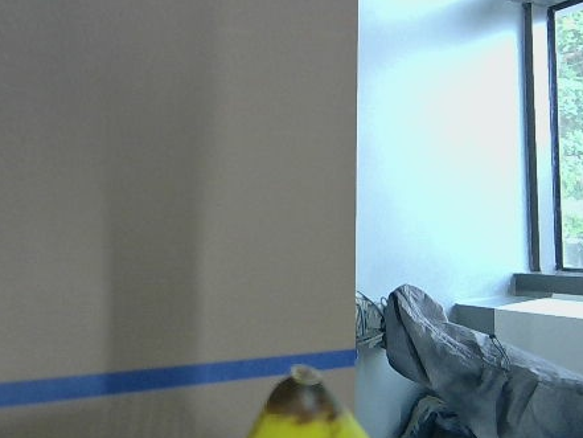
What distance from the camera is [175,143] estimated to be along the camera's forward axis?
0.289 m

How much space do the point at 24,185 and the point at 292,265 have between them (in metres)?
0.142

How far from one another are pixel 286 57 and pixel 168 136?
8.3cm

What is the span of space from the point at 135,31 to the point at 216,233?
10.3 centimetres

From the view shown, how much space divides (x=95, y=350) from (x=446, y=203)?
1390 millimetres

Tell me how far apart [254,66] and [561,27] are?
69.02 inches

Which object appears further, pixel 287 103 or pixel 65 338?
pixel 287 103

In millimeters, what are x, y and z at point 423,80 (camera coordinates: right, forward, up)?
(326, 1533, 345)

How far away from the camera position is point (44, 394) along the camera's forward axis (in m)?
0.253

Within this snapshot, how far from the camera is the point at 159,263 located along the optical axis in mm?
284

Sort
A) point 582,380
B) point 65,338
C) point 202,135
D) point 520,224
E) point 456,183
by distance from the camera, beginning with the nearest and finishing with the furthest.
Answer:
point 65,338, point 202,135, point 582,380, point 456,183, point 520,224

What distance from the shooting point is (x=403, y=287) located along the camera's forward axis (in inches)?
52.64

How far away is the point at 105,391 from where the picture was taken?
0.882 feet

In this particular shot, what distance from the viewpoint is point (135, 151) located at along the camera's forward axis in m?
0.278

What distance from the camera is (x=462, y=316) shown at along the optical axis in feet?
5.076

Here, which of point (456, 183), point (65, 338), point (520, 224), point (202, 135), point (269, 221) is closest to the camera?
point (65, 338)

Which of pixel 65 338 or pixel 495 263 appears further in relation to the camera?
pixel 495 263

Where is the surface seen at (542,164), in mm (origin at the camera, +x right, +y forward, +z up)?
(697, 1749, 152)

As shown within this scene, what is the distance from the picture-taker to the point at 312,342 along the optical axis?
0.335 metres

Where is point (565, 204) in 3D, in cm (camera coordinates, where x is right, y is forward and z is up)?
(76.2, 176.0, 4.1)

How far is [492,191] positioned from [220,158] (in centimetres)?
148.1

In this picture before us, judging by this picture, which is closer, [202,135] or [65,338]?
[65,338]

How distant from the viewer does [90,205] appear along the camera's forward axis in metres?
0.266
